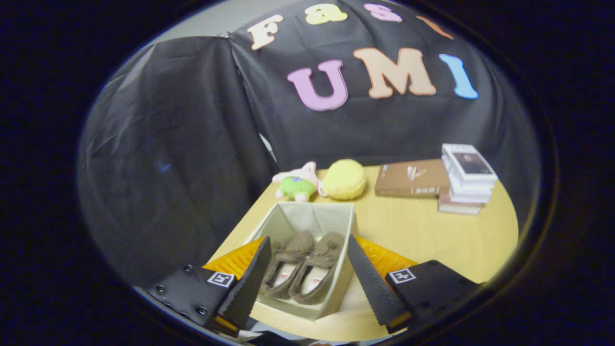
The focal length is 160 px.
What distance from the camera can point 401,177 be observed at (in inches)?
20.36

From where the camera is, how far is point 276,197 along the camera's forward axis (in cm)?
73.1

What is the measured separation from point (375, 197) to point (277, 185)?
1.681 feet

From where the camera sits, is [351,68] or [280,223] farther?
[351,68]

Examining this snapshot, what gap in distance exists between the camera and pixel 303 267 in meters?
0.344

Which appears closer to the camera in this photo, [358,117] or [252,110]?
[358,117]

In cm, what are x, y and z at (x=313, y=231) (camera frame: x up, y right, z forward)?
(-17.2, 0.5, 43.0)

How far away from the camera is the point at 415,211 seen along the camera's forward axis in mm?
418

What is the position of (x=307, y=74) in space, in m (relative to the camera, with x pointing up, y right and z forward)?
(0.666, -0.019, 0.690)

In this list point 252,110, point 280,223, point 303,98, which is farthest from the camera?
point 252,110

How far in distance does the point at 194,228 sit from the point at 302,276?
59.2 centimetres

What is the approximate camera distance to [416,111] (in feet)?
1.949

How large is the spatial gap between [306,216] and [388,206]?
0.940ft

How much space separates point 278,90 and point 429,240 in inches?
43.09

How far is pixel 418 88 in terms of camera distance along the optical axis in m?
0.506

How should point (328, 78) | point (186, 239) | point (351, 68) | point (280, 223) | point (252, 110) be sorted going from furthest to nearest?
point (252, 110)
point (328, 78)
point (351, 68)
point (186, 239)
point (280, 223)

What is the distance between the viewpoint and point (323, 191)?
2.048ft

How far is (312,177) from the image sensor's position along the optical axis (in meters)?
0.659

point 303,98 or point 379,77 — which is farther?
point 303,98

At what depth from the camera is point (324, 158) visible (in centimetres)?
98.8

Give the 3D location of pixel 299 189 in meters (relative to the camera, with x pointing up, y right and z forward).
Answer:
(-0.047, -0.045, 0.607)

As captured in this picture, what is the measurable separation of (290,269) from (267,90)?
1.073 meters

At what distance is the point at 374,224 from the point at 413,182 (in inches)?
8.63
